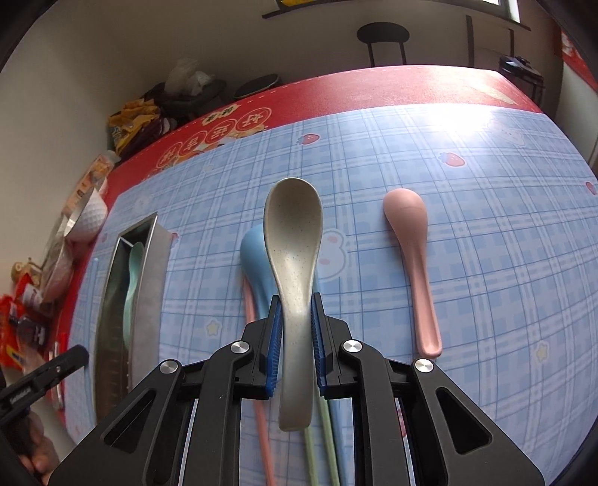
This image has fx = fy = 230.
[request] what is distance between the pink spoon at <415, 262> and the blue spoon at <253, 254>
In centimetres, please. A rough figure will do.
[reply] 13
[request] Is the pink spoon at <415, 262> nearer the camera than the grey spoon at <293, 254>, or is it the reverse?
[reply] grey spoon
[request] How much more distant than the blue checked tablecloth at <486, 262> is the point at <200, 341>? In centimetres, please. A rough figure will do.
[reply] 5
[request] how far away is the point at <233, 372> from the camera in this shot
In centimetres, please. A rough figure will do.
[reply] 7
